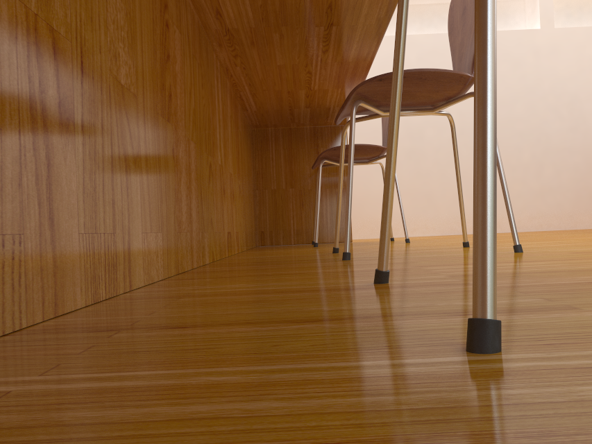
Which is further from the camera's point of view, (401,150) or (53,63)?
(401,150)

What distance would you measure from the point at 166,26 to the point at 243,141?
1.41 m

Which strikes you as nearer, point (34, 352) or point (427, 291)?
point (34, 352)

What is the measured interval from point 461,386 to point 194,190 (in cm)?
106

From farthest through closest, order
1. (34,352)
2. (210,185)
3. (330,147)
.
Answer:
(330,147) > (210,185) > (34,352)

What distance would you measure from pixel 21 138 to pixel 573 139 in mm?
3705

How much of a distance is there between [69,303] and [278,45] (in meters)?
1.20

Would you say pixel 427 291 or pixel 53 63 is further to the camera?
pixel 427 291

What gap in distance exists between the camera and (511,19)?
389cm

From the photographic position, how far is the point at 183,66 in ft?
3.93

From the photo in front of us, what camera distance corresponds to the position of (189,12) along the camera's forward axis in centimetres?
129

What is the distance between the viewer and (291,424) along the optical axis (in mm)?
209

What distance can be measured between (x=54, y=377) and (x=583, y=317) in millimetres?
324

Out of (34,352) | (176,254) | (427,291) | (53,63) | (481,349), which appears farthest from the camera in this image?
(176,254)

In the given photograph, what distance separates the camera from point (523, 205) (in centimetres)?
365

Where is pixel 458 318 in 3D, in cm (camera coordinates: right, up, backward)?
(11, -7, -43)

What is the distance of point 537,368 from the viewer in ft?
0.89

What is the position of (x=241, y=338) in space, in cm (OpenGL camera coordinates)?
(-3, -7, -38)

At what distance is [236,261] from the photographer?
1471mm

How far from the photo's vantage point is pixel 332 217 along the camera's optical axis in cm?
289

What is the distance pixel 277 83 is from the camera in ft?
6.69

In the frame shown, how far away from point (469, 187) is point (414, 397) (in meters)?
3.57

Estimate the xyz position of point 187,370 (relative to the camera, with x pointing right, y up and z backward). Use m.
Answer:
(-0.05, -0.07, -0.30)
